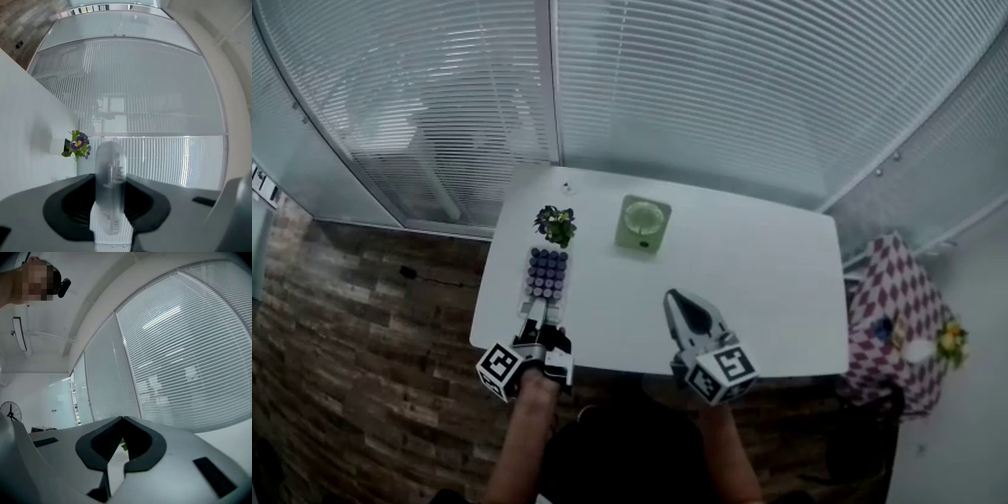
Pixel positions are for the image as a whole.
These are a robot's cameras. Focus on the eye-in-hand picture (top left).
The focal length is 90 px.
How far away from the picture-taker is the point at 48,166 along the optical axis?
249 mm

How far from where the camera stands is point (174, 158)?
0.653 metres

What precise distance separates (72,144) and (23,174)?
0.183 metres

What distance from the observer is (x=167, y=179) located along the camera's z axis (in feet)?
2.041

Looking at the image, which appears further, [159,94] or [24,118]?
[159,94]

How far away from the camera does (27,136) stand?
0.160 meters

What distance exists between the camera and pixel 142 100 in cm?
68.2

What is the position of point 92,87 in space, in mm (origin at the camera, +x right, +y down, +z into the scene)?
(-250, -306, 644)

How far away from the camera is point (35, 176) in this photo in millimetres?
169

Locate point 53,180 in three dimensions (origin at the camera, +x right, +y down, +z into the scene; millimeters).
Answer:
(-297, 237, 265)

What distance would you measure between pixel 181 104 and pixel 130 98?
43.4 centimetres

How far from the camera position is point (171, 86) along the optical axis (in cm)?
73.9

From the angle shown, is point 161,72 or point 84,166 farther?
point 161,72

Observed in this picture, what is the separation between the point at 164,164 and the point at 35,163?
2.457 ft

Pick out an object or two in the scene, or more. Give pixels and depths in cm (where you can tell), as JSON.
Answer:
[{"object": "flower", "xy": [78, 146], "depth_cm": 28.6}, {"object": "clear plastic bottle", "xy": [109, 163]}]

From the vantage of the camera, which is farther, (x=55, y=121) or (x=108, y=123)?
(x=108, y=123)

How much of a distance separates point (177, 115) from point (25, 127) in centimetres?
88.5

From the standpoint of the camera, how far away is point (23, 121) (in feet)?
0.487
